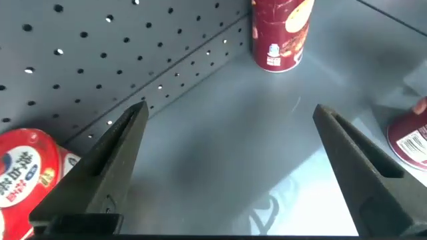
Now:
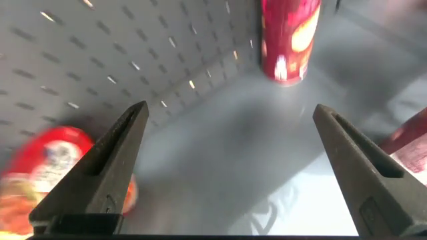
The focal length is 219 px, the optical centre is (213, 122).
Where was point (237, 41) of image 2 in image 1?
[225, 24]
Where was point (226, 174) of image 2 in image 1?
[217, 173]
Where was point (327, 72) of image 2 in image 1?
[324, 58]
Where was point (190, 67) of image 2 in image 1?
[173, 55]
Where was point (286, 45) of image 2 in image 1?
[280, 28]
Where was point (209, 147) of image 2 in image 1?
[198, 143]
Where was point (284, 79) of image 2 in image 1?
[277, 67]
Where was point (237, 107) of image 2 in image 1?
[228, 99]
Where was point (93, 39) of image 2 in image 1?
[51, 25]
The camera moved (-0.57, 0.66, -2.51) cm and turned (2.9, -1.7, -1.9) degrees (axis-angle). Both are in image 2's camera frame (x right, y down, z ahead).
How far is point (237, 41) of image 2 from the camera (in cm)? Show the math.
Same point in image 1: (225, 24)
Lens distortion: small
With the camera's turn undone = (225, 24) rotated by (-2.9, 1.7, 1.9) degrees = (234, 37)
Parallax in y = 37 - 41 = -4 px, too small to triangulate
Estimated depth ≈ 28.7 cm
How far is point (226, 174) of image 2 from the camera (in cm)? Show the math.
Same point in image 1: (217, 173)
Lens distortion: small
With the camera's turn undone = (217, 173) rotated by (-2.9, 1.7, 1.9) degrees = (222, 185)
Parallax in y = 185 - 174 = 11 px
Pixels from centre = 185 - 122 = 63 px
Depth = (focal length × move down - pixels from centre × move ahead) / parallax = (219 × 0.66 - 63 × (-2.51)) / 11 = (144.54 - (-158.13)) / 11 = 302.67 / 11 = 27.5 cm
